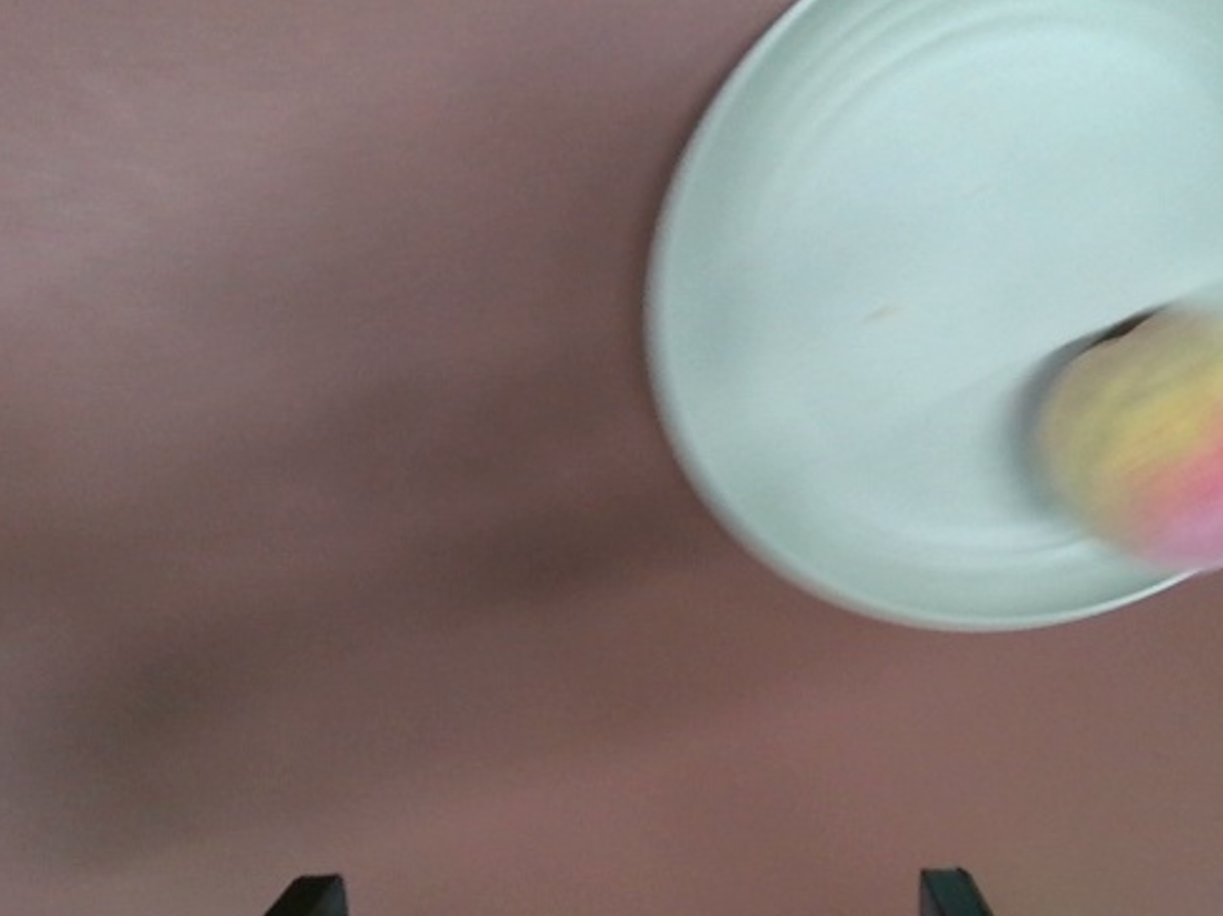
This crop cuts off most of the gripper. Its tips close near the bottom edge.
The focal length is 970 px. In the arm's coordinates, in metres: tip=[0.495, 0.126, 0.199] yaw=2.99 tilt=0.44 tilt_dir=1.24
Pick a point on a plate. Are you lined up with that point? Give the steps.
Plate: at (1006, 141)
Spot straight below the gripper: (705, 425)
Gap right in the image ≈ 0.088 m
Gap up in the image ≈ 0.086 m
Image right, in the arm's axes = (cos(yaw), sin(yaw)) = (cos(2.99), sin(2.99)) = (-0.989, 0.151)
Image up, in the arm's axes = (-sin(yaw), cos(yaw)) = (-0.151, -0.989)
Move = gap right · image right + gap up · image up = 0.088 · (-0.989, 0.151) + 0.086 · (-0.151, -0.989) = (-0.100, -0.072) m
New position = tip + move = (0.495, 0.126) + (-0.100, -0.072) = (0.395, 0.054) m
Distance to move = √((-0.100)² + (-0.072)²) = 0.123 m
Lined up (within 0.02 m)? 0.123 ≥ 0.02, so no
